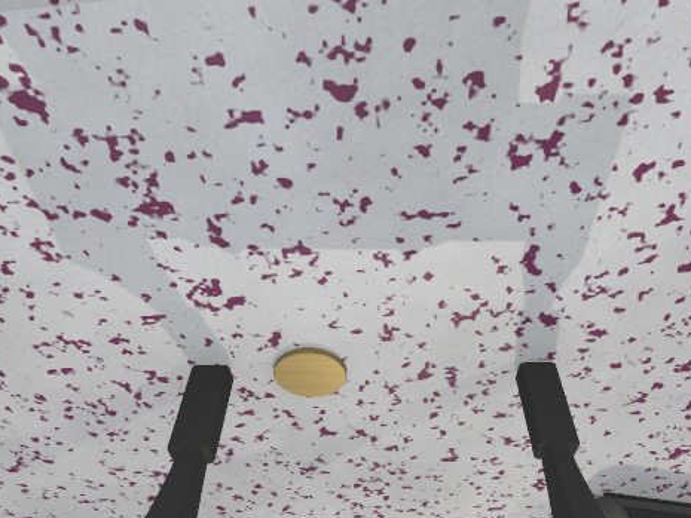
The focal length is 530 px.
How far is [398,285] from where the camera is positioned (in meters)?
0.119

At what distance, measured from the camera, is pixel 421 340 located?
131mm

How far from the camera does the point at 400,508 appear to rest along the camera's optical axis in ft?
0.631

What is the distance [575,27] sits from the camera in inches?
3.15

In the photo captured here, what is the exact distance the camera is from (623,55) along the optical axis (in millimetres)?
82

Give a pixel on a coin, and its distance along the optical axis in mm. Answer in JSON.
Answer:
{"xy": [309, 371], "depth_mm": 138}

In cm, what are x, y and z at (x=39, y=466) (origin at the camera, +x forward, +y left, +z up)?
(17.9, 9.7, -6.6)

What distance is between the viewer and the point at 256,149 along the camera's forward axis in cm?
9.8

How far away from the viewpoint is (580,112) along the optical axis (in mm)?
89

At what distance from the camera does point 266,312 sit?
127 mm
